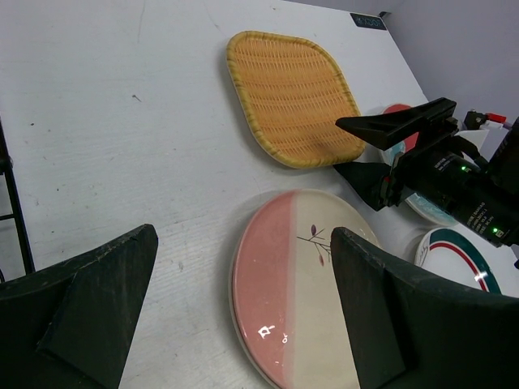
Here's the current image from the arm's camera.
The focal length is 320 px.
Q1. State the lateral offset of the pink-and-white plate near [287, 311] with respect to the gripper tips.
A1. 3.8 centimetres to the right, roughly.

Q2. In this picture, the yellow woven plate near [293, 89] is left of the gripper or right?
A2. That's right.

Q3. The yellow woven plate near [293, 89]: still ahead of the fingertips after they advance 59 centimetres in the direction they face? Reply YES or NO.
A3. NO

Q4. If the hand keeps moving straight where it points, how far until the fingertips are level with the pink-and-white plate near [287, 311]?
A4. Close to 2.6 centimetres.

